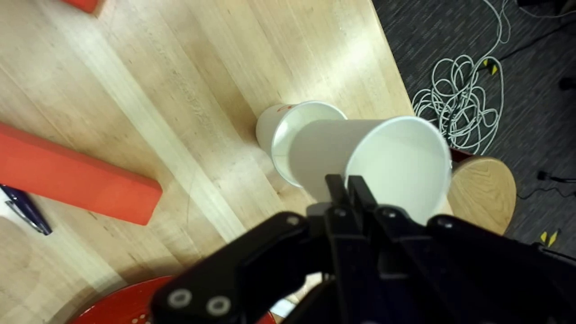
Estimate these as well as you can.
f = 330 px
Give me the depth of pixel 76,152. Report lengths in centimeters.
I'd estimate 28.7 centimeters.

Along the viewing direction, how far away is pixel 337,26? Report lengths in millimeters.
Around 359 millimeters.

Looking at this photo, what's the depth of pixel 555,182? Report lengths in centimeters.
Pixel 555,182 sits about 227.2 centimeters away.

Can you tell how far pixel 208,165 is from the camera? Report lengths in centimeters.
34.9 centimeters, roughly.

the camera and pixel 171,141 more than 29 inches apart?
No.

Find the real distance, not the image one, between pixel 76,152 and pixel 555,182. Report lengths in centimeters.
That's roughly 283.9 centimeters.

